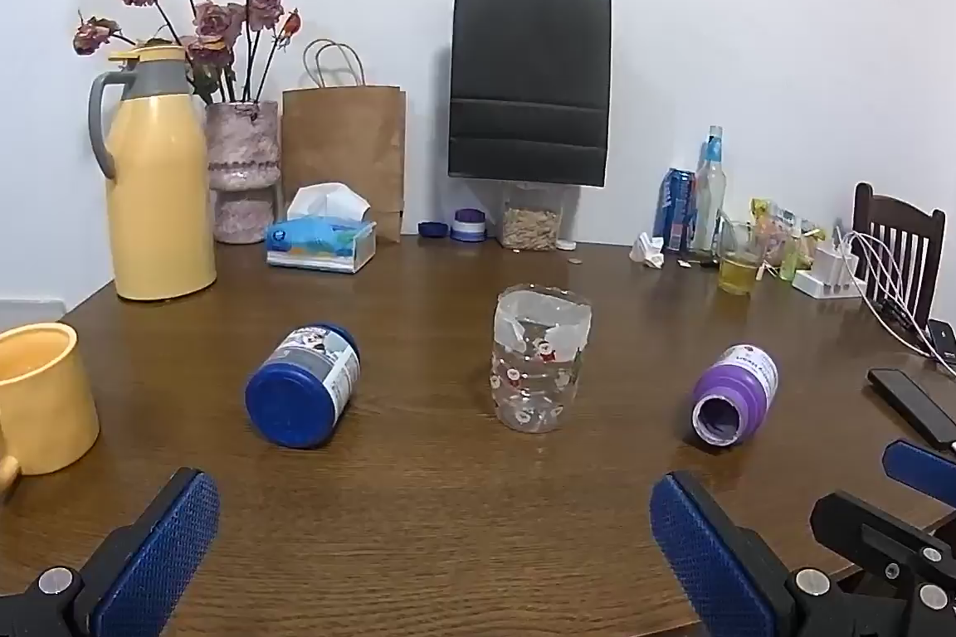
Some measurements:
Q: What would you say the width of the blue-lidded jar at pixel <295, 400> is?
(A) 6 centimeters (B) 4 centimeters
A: A
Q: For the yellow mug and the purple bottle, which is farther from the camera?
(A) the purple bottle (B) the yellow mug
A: A
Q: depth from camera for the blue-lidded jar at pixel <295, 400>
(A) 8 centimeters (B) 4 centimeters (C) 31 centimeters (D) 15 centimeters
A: C
